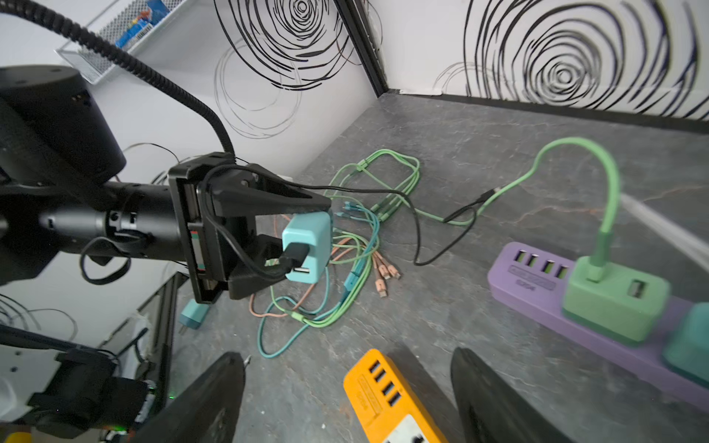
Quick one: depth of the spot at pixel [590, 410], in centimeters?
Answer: I'd estimate 17.8 cm.
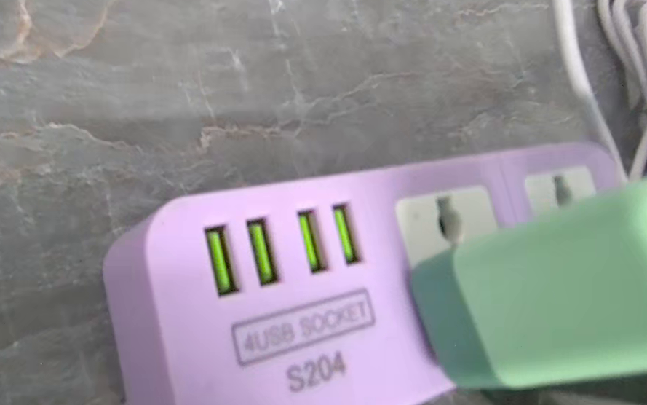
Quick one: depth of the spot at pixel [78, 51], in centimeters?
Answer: I'd estimate 11.3 cm.
